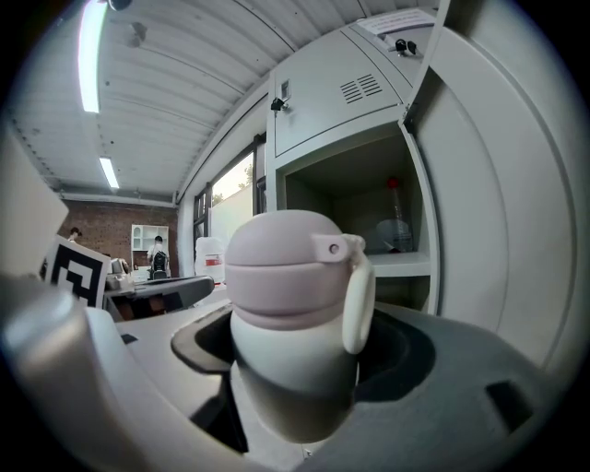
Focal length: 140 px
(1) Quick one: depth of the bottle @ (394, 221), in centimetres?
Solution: about 39 centimetres
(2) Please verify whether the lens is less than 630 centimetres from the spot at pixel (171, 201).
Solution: yes
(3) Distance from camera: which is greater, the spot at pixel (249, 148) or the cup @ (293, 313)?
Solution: the spot at pixel (249, 148)
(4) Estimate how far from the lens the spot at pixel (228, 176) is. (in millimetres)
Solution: about 2118 millimetres
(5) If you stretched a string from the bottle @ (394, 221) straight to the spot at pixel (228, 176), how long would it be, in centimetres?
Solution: about 244 centimetres
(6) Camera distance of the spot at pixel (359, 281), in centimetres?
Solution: about 5 centimetres
